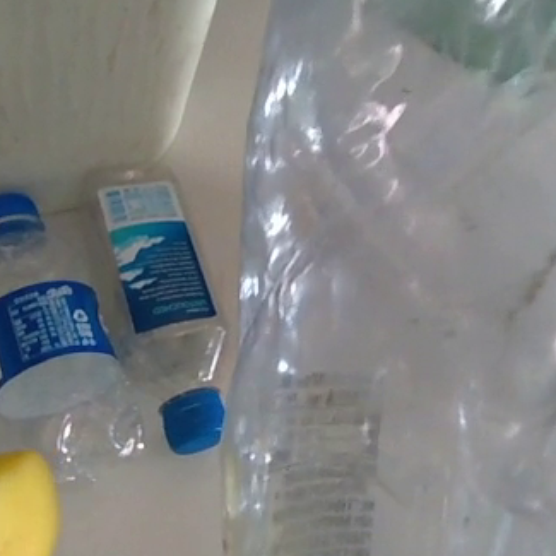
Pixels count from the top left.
In a left-right flipped copy of this picture, which side would the pale blue label near [159, 269] be on relative to the dark blue label near [48, 320], right or left?
Left.
Imagine a barrier running down the right edge of the frame. Which would be nearer to it sideways, the dark blue label near [48, 320] or the pale blue label near [159, 269]?
The pale blue label.
